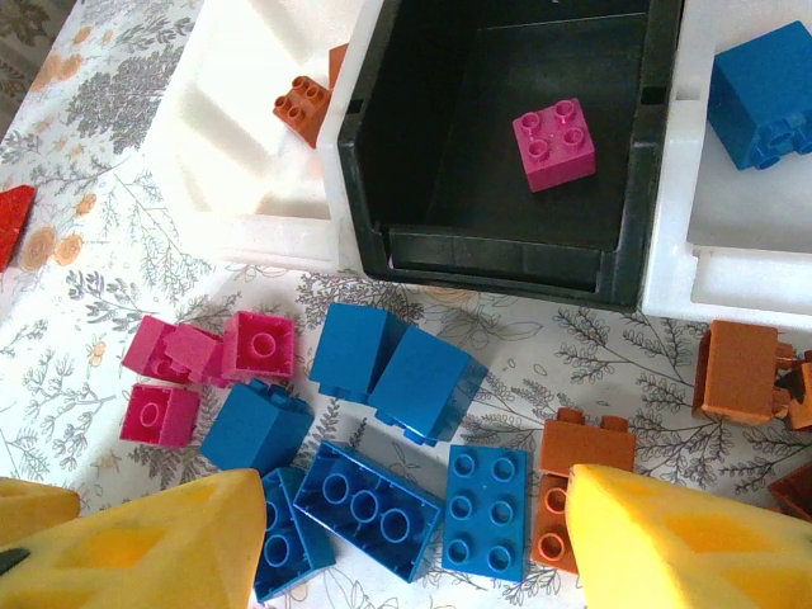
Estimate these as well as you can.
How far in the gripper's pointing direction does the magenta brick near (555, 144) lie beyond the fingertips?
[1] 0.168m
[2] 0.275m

1

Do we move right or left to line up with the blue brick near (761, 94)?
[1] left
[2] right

2

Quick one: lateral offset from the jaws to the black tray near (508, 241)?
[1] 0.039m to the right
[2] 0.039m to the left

1

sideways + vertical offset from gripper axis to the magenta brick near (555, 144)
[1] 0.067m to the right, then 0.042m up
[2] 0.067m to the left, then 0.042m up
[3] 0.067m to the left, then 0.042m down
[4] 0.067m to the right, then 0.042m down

1

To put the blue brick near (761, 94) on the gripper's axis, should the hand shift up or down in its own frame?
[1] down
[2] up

2

